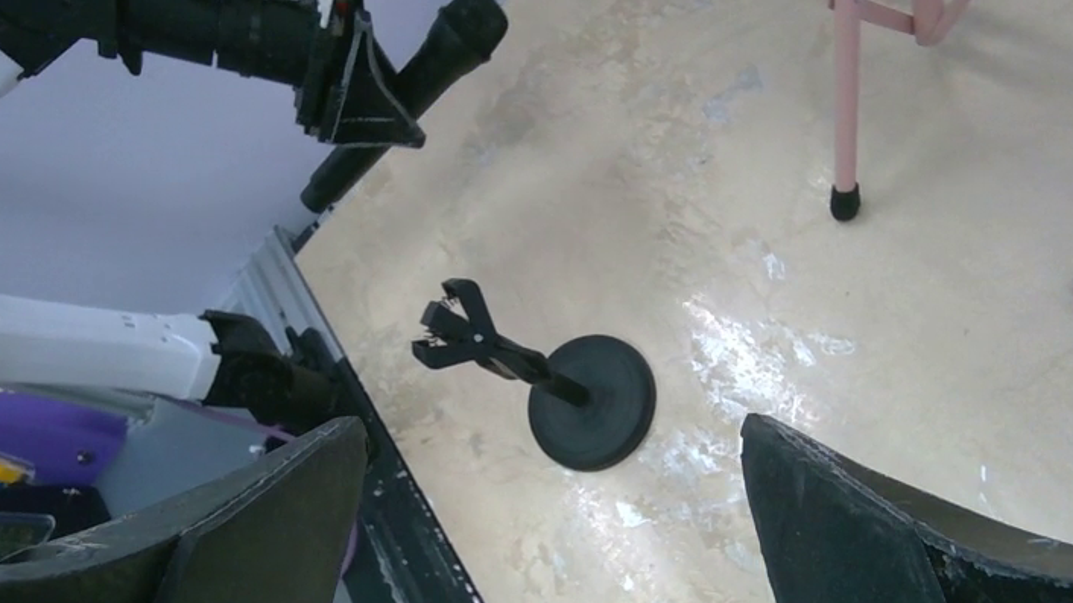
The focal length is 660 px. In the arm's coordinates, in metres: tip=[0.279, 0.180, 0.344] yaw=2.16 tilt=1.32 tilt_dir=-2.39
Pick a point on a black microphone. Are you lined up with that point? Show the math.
Black microphone: at (468, 29)
Where the gripper would land if it went straight down: (824, 597)
Offset right in the image ≈ -0.145 m
Offset up in the image ≈ 0.380 m
Image right, in the arm's axes = (cos(yaw), sin(yaw)) = (cos(2.16), sin(2.16)) = (-0.556, 0.831)
Image up, in the arm's axes = (-sin(yaw), cos(yaw)) = (-0.831, -0.556)
Move = offset right × image right + offset up × image up = -0.145 × (-0.556, 0.831) + 0.380 × (-0.831, -0.556) = (-0.235, -0.332) m
New position = tip + move = (0.279, 0.180) + (-0.235, -0.332) = (0.044, -0.152) m
Distance to move = √((-0.235)² + (-0.332)²) = 0.407 m
Lined up (within 0.02 m)? 0.407 ≥ 0.02, so no
